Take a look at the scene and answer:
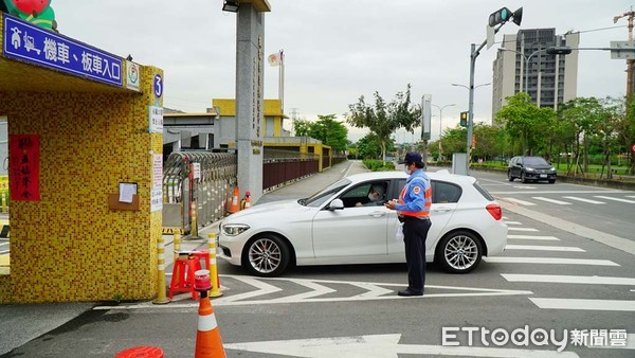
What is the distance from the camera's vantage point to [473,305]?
5992mm

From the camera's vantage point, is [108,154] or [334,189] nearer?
[108,154]

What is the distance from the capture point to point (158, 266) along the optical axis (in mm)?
6191

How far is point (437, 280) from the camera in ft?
23.6

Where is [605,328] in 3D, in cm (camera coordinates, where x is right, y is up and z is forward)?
(299, -155, 520)

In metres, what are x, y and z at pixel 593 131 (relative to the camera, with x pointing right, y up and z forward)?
(17.61, 3.01, 32.03)

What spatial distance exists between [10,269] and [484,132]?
74335mm

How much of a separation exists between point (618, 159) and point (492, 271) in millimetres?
63741

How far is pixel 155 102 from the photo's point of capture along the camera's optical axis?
6262mm

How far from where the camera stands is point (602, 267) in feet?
26.7

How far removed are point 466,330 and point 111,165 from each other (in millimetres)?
4496

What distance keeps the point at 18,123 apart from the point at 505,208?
1532 centimetres

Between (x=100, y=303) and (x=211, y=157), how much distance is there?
712 cm

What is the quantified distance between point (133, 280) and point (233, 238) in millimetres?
1597

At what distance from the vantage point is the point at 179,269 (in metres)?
6.45

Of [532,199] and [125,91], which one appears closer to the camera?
[125,91]

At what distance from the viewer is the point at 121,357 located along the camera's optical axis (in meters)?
3.27

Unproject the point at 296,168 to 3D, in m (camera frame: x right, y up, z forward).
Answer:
(-1.28, 0.63, 31.17)

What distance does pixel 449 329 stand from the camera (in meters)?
5.14

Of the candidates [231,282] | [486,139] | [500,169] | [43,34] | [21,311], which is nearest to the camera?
[43,34]

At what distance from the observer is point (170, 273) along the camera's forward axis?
7699 millimetres

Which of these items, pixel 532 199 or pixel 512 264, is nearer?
pixel 512 264

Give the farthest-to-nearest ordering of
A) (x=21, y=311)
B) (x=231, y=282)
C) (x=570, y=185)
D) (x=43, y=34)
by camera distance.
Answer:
(x=570, y=185) > (x=231, y=282) > (x=21, y=311) > (x=43, y=34)
